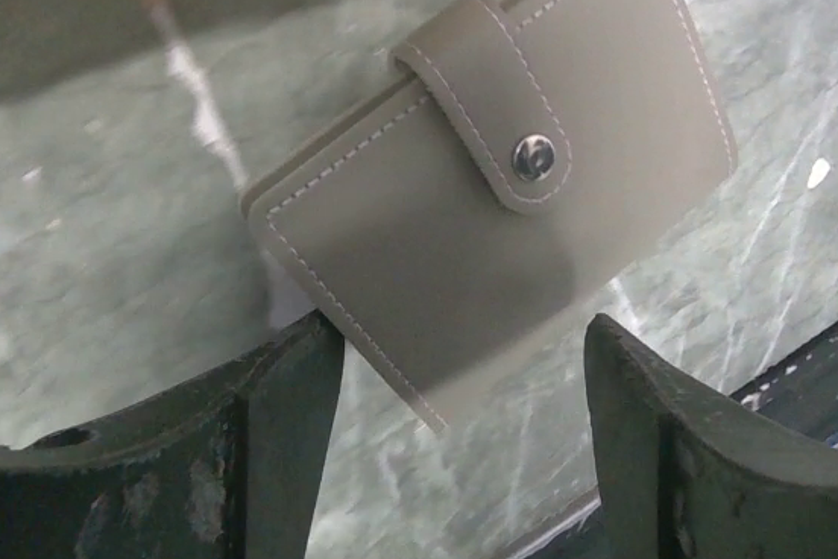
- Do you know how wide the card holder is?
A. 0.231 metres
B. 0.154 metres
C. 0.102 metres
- C
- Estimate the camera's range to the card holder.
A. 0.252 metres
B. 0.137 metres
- B
